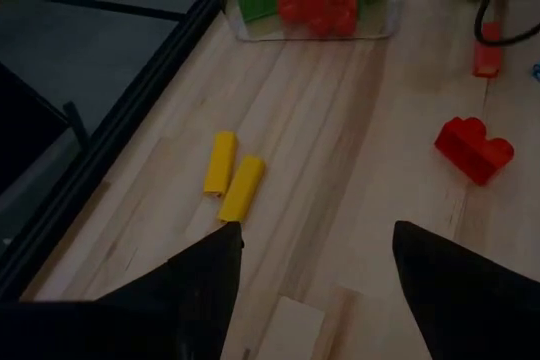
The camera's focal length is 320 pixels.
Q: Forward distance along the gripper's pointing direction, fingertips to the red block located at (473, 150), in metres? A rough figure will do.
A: That'd be 0.19m.
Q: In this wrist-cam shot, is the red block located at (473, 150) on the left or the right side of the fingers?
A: Should be right.
